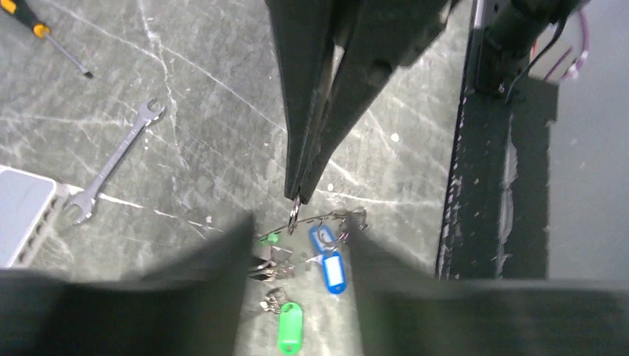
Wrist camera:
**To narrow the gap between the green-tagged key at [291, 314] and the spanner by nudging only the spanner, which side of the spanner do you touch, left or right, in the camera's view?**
left

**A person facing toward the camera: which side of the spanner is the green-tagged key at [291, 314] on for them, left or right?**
left

